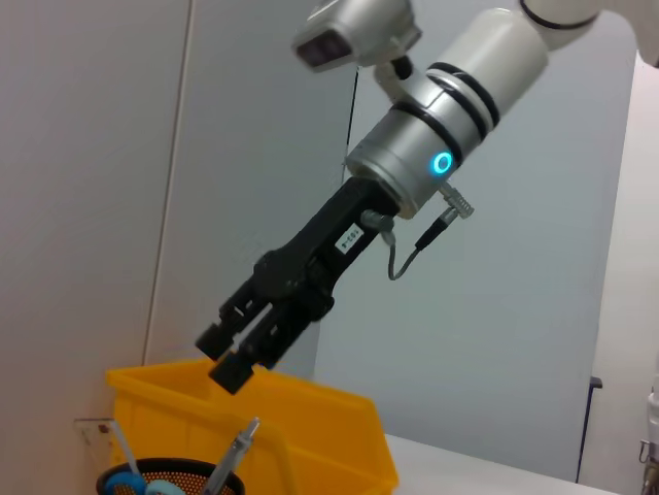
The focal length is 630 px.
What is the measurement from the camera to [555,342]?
2.999ft

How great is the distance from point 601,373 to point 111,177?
7.885 feet

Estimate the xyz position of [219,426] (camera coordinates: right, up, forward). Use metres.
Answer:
(-0.076, -0.131, 0.467)

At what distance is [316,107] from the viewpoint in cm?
83.6

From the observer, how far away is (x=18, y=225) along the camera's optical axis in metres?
0.449

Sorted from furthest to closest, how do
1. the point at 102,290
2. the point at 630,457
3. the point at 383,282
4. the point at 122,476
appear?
the point at 630,457 → the point at 383,282 → the point at 102,290 → the point at 122,476

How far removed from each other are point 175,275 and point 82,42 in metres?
0.229

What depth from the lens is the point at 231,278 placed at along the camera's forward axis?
70.0 centimetres

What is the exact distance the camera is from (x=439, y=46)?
0.927 m

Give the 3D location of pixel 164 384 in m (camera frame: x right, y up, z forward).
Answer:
(-0.145, -0.123, 0.575)

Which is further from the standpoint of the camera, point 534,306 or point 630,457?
point 630,457

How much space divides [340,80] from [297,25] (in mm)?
141

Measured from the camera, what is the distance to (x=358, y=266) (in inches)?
36.86

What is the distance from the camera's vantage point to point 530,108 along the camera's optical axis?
91.4 cm

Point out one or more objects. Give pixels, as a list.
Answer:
- pen holder [172,477]

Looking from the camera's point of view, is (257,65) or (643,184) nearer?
(257,65)

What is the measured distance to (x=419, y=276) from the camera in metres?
0.929

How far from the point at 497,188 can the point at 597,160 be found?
0.475 ft
